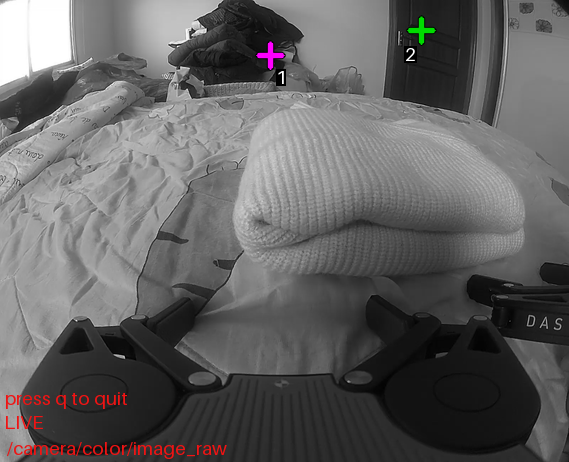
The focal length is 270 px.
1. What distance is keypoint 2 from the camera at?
155 cm
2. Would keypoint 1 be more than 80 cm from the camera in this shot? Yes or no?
yes
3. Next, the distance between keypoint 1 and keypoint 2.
141 cm
